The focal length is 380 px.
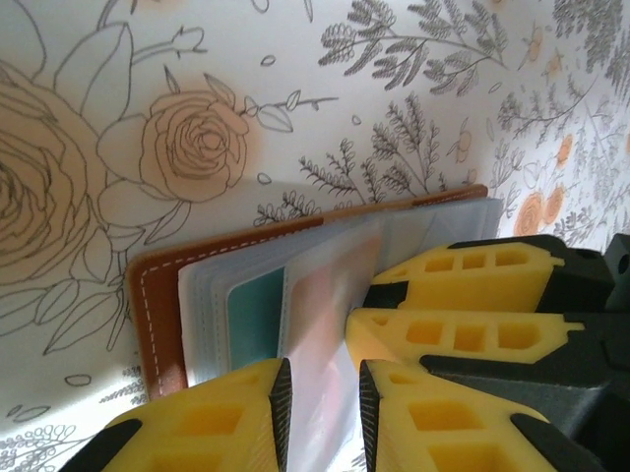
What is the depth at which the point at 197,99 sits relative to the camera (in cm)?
8.7

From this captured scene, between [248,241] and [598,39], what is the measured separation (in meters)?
0.259

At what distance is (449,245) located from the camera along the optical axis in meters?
0.148

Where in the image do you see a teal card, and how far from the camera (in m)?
(254, 320), 0.103 m

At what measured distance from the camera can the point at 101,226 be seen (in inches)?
3.22

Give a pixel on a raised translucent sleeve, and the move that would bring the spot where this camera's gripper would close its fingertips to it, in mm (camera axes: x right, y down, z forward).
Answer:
(330, 295), offset (2, -16, 25)

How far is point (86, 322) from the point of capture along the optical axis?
0.279 feet

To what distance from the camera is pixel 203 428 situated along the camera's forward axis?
71 mm

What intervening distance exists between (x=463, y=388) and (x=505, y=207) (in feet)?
0.547

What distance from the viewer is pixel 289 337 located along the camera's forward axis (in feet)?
0.347

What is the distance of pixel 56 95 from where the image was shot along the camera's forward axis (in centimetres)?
7.0

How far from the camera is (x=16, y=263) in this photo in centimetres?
7.4

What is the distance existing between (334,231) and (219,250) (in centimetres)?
3.6

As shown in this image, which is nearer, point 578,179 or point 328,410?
point 328,410

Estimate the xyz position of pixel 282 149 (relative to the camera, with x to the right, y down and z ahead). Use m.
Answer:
(-0.010, -0.024, 0.106)

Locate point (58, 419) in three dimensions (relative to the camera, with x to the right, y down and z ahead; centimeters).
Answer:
(-6.0, 4.2, 8.7)

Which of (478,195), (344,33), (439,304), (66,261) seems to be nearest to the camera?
(66,261)

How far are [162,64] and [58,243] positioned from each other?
0.043 m
